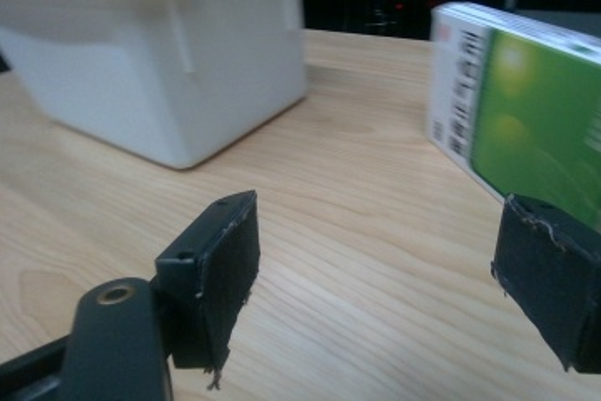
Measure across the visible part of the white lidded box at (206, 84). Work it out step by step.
Actual size ~ 24.7 cm
Opposite edges: (24, 84), (306, 84)
Apparent size = 306 - 24 = 282 px
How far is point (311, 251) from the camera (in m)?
0.20
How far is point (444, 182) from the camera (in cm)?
23.6
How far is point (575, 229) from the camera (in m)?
0.08
